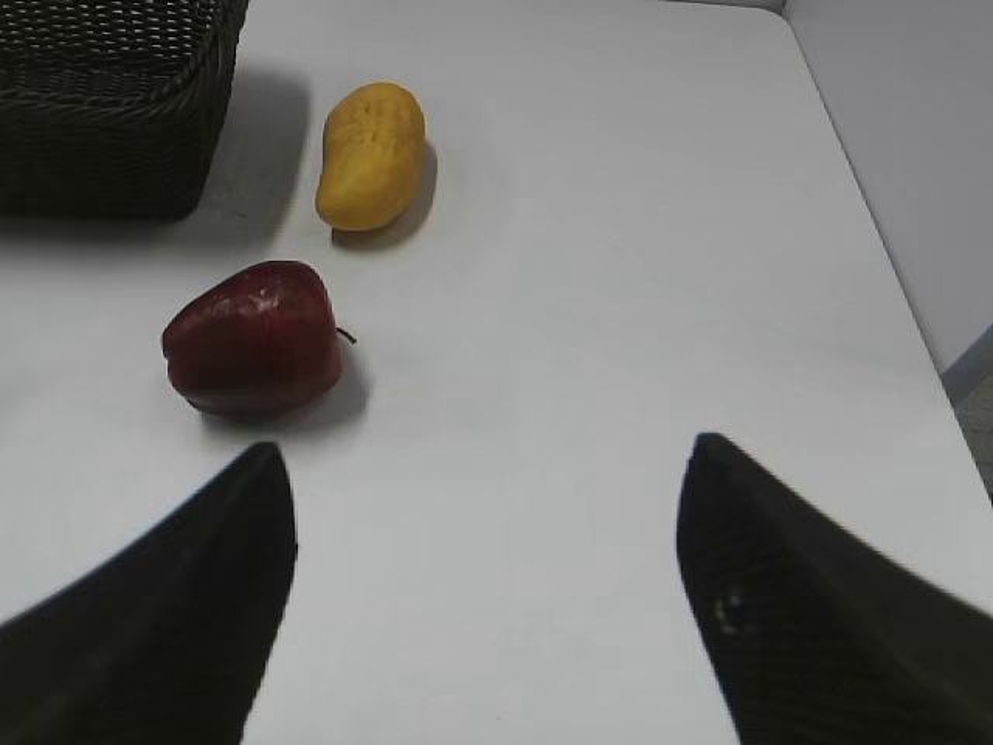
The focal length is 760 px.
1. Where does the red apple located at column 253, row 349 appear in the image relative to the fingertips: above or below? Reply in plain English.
The red apple located at column 253, row 349 appears above the fingertips in the image.
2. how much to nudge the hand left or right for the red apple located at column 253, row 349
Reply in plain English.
About 10.3 cm to the left.
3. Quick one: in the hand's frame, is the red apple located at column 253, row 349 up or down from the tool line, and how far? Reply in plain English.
It's 7.0 cm down.
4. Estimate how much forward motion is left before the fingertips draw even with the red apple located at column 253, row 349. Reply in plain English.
21.2 cm in the pointing direction.
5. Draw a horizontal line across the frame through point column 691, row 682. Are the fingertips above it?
Yes.
